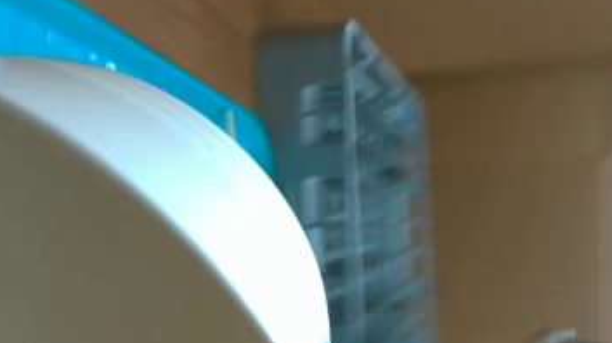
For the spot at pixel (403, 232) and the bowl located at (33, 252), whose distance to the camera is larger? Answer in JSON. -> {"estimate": "spot at pixel (403, 232)"}
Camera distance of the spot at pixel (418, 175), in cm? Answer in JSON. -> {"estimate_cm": 104.0}
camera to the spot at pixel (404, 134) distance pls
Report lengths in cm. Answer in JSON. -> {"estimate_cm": 98.0}
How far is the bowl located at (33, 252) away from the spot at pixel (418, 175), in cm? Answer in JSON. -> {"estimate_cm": 96.2}
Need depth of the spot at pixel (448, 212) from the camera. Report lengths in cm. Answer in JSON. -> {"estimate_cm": 113.2}
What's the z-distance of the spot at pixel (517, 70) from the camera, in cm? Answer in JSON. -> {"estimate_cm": 109.7}
